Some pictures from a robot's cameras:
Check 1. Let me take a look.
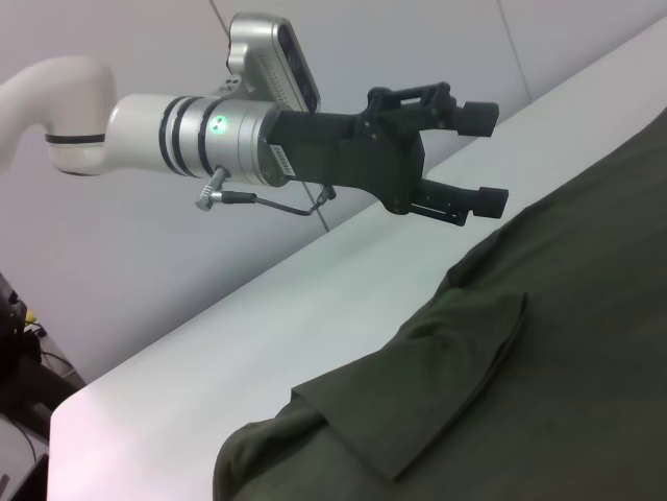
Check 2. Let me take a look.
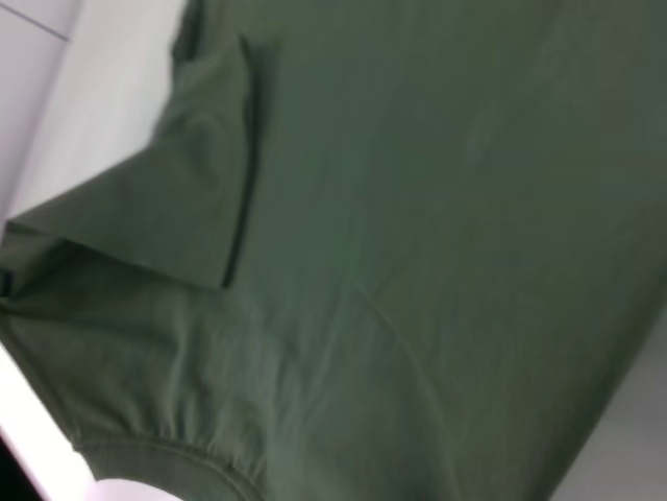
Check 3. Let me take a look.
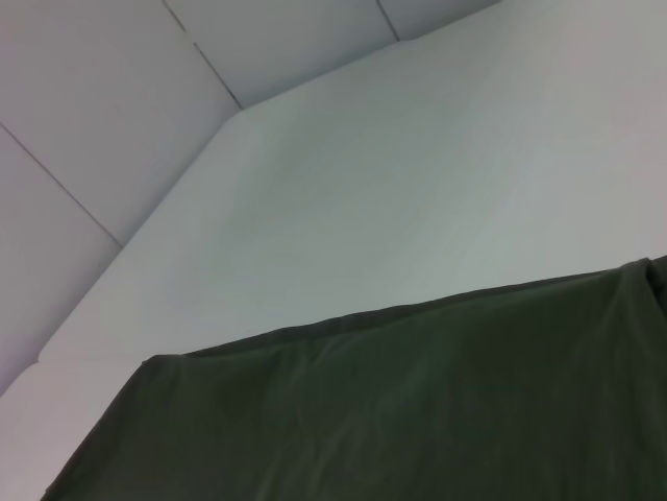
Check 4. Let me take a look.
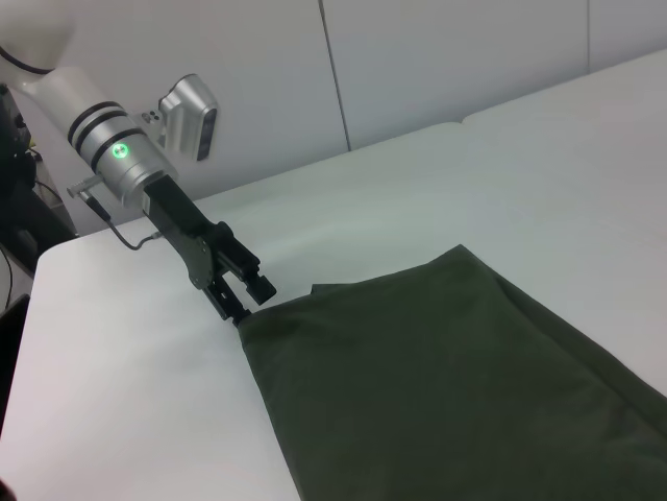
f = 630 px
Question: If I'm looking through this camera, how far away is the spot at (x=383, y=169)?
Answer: 83.6 cm.

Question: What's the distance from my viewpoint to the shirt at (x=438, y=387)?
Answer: 46.9 cm.

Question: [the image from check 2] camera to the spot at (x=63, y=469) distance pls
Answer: 53.0 cm.

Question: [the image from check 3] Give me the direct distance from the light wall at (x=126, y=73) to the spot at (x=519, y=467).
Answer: 93.9 cm.

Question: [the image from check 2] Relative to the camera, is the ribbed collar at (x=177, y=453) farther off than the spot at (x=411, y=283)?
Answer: Yes.

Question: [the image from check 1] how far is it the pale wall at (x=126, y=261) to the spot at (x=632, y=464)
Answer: 68.9 cm.

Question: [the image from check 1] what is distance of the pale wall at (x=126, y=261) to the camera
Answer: 86.7 cm.

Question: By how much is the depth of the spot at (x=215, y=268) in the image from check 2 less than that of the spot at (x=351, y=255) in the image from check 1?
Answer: 38.1 cm.

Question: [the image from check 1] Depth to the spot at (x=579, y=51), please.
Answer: 102.2 cm.

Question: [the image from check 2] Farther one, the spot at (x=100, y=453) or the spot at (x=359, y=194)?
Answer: The spot at (x=100, y=453).

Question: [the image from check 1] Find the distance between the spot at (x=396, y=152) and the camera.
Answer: 43.8 cm.

